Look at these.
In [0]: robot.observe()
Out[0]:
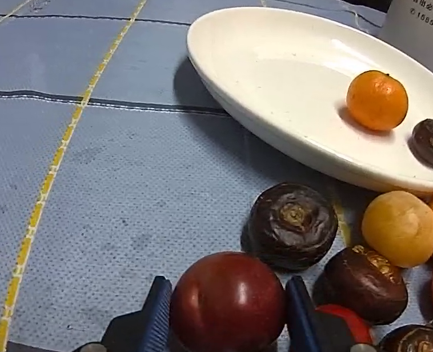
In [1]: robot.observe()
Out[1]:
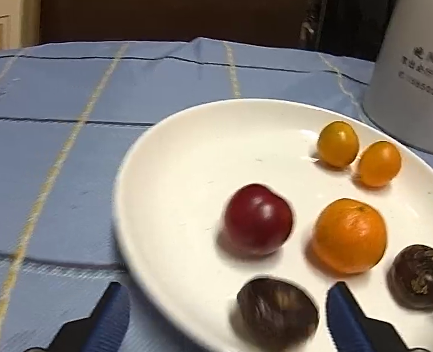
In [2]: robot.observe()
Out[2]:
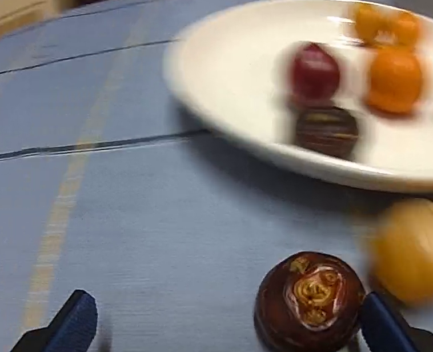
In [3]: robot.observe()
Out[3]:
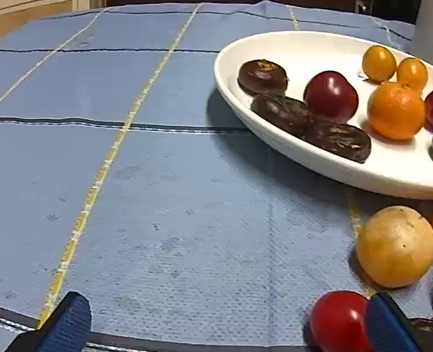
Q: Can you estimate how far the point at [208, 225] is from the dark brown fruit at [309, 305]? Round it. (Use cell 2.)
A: 7 centimeters
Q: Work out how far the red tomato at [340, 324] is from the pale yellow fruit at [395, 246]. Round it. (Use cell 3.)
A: 5 centimeters
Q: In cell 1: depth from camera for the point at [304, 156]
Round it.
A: 30 centimeters
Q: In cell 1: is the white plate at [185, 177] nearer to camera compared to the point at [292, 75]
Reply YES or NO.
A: YES
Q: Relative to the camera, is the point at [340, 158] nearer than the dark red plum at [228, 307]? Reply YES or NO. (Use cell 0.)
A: NO
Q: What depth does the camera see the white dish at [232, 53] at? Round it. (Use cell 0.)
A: 28 centimeters
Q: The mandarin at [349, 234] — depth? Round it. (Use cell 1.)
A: 19 centimeters
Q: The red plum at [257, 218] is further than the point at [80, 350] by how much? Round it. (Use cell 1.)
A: 11 centimeters
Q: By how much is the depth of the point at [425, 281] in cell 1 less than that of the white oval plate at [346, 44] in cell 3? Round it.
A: 18 centimeters
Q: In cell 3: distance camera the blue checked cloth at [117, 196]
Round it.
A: 21 centimeters
